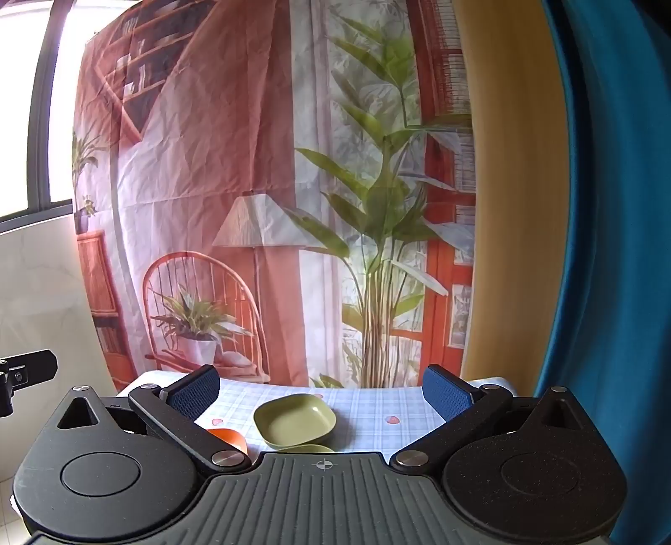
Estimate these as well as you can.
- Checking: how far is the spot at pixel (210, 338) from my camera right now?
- 0.844 m.
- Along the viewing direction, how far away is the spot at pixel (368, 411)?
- 0.615 m.
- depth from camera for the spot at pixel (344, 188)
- 0.648 m.
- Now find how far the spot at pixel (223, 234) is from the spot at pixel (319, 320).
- 0.318 m.
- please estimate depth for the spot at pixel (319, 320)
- 0.756 m.
